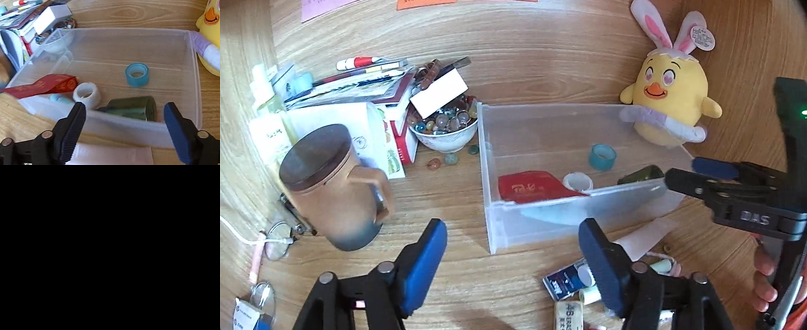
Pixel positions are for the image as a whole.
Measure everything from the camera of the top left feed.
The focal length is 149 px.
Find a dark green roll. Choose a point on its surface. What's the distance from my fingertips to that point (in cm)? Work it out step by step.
Where the fingertips would meet: pixel (125, 109), depth ≈ 12.9 cm
Dark green roll: pixel (134, 108), depth ≈ 16.2 cm
Ahead = object depth - fingertip depth = 16.2 - 12.9 = 3.3 cm
Right of the fingertips ≈ 1.0 cm
Down from the fingertips ≈ 0.8 cm
Total distance = sqrt(ahead^2 + right^2 + down^2) = sqrt(3.3^2 + 1.0^2 + 0.8^2) = 3.5 cm
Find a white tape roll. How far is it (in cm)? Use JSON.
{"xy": [87, 95], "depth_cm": 22.1}
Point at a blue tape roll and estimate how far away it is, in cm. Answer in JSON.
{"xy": [137, 74], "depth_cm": 24.7}
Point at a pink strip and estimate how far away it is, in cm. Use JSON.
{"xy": [112, 156], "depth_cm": 15.2}
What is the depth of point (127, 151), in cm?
15.7
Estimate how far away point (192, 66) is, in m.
0.165
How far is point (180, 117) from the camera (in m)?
0.088
